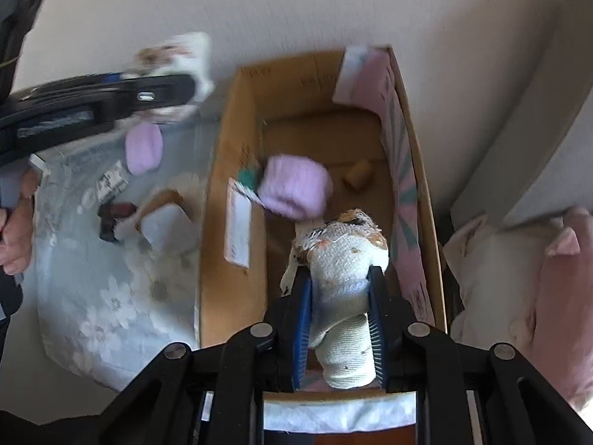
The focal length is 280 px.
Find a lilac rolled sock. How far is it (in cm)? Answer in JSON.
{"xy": [296, 188], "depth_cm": 26.4}
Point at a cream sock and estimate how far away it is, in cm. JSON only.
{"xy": [344, 304], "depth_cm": 10.9}
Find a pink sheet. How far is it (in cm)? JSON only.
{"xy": [402, 183], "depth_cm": 24.0}
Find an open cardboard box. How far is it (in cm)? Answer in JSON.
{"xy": [226, 146], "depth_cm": 24.2}
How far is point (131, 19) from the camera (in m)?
0.20
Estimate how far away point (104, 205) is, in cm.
32.1
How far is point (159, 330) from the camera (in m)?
0.25
